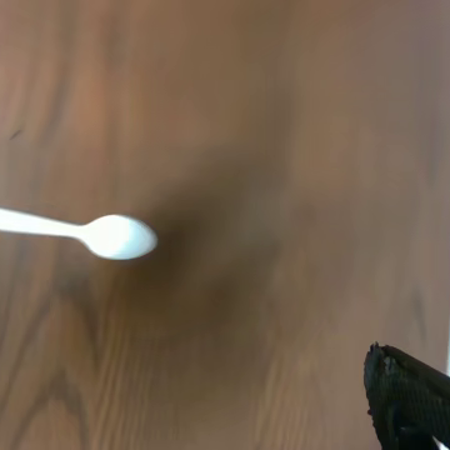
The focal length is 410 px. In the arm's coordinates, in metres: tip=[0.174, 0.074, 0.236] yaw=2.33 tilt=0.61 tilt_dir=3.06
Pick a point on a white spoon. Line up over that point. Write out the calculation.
White spoon: pixel (116, 236)
Going straight down, the gripper lands at: (23, 248)
Gap right in the image ≈ 0.076 m
Gap up in the image ≈ 0.007 m
Image right, in the arm's axes = (cos(yaw), sin(yaw)) = (cos(2.33), sin(2.33)) = (-0.688, 0.725)
Image up, in the arm's axes = (-sin(yaw), cos(yaw)) = (-0.725, -0.688)
Move = gap right × image right + gap up × image up = 0.076 × (-0.688, 0.725) + 0.007 × (-0.725, -0.688) = (-0.057, 0.050) m
Goal = tip + move = (0.174, 0.074) + (-0.057, 0.050) = (0.117, 0.124) m
Length of the move = √((-0.057)² + 0.050²) = 0.076 m
Already lined up (within 0.02 m)? 0.076 ≥ 0.02, so no
